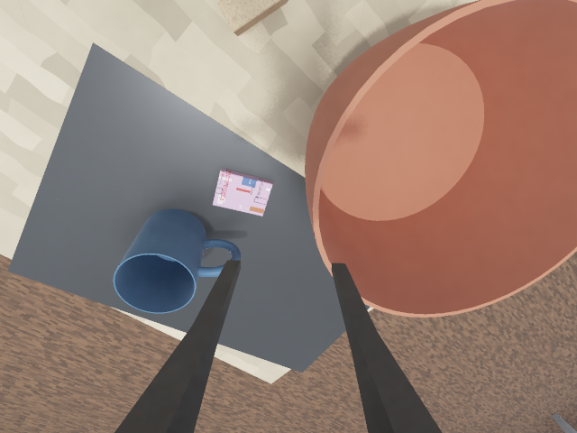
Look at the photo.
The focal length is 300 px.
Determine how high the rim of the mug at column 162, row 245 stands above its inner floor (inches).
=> 3
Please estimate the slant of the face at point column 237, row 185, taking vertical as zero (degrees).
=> 90
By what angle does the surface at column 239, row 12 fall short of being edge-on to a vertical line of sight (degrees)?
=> 90
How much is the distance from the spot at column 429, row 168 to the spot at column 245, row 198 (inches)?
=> 9
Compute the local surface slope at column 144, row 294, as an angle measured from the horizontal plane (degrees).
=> 90
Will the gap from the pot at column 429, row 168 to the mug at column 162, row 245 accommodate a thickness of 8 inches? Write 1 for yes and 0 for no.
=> 0
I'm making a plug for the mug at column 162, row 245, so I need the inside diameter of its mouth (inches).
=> 3
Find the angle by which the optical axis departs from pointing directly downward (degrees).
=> 30
